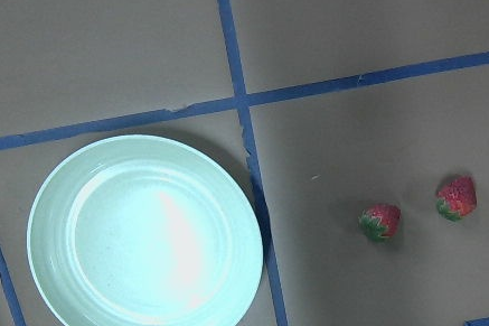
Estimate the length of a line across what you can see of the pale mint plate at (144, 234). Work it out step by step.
True span ≈ 19.5 cm
Opposite edges: (28, 248), (261, 243)
Span in pixels = √((261 - 28)² + (248 - 243)²) = 233 px
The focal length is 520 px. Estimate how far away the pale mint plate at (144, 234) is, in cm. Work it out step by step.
Depth = focal length × true span / span in pixels = 520 × 19.5 / 233 = 43.5 cm
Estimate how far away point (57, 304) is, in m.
0.45
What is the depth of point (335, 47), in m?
0.42
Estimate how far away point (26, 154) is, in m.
0.44
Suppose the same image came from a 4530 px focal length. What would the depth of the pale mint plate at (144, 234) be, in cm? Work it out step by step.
Depth = focal length × true span / span in pixels = 4530 × 19.5 / 233 = 379.1 cm
